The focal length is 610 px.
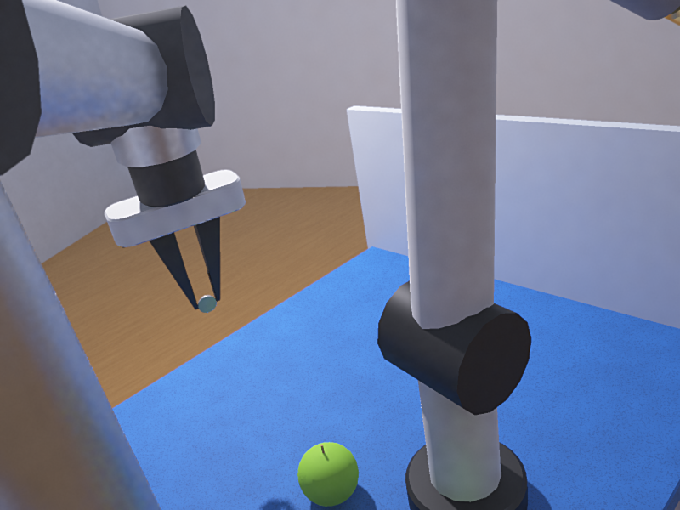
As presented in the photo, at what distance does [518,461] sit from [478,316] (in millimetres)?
207

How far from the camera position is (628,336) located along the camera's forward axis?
2.626ft

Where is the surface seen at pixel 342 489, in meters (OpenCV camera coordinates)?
(0.003, 0.231, 0.605)

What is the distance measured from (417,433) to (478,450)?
17.0cm

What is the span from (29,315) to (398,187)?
845 millimetres

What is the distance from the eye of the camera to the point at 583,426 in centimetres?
67.4

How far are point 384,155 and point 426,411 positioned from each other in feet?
1.903

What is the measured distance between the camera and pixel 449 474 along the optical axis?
55.8 centimetres

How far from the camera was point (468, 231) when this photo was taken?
45.3cm

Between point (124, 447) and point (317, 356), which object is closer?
point (124, 447)

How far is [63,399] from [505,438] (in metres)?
0.532

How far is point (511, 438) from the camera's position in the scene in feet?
2.214

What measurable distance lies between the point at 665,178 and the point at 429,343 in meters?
0.428

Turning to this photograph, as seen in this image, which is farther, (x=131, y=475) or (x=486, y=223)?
(x=486, y=223)

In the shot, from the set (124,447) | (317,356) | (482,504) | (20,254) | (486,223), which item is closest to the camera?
(20,254)

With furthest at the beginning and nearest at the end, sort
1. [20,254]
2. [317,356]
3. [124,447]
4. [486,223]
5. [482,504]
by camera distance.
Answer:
[317,356]
[482,504]
[486,223]
[124,447]
[20,254]

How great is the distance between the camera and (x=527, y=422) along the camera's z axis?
69.2 centimetres

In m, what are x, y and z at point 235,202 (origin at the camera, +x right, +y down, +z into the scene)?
(-0.107, -0.054, 0.627)

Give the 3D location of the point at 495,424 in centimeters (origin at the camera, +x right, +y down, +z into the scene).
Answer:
(14.0, 15.3, 55.1)

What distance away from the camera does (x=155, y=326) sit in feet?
8.295

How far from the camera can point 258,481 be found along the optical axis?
677 millimetres

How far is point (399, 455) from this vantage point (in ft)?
2.227

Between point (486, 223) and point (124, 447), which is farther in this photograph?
point (486, 223)
